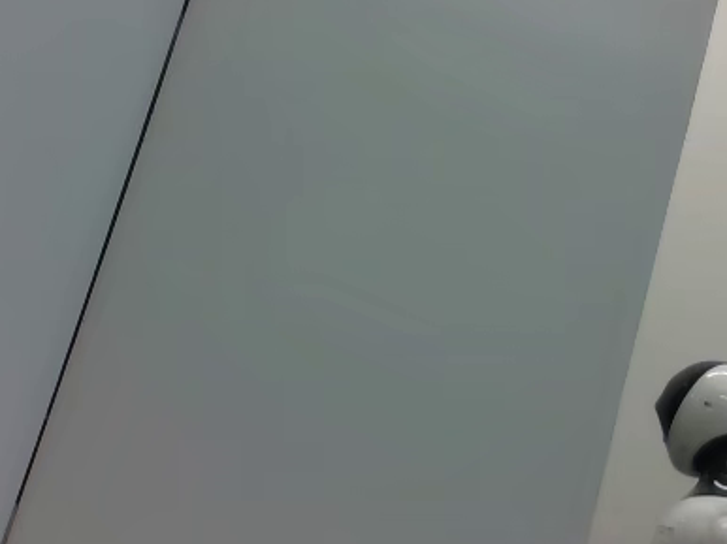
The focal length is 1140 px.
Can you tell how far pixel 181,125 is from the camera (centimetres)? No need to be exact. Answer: ~85 cm
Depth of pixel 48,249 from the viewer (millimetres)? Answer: ~753 mm
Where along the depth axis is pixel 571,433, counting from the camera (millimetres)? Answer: ~824 mm
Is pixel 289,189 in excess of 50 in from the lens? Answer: no
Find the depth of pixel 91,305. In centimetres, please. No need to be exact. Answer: ~84 cm
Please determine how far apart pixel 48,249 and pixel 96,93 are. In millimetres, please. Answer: ~109 mm
